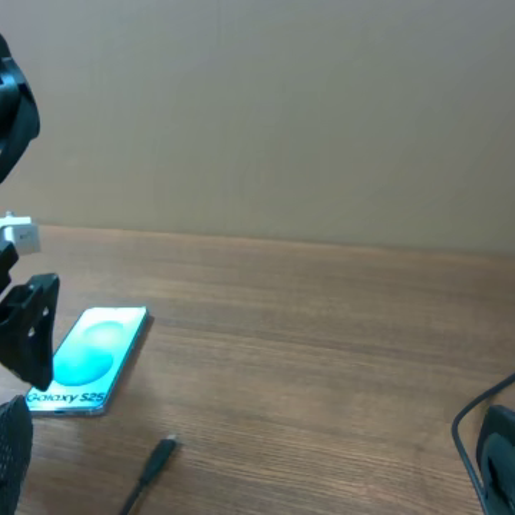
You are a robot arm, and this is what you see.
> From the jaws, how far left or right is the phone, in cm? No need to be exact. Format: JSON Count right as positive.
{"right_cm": -15}
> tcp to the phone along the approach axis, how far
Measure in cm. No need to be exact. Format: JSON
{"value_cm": 28}
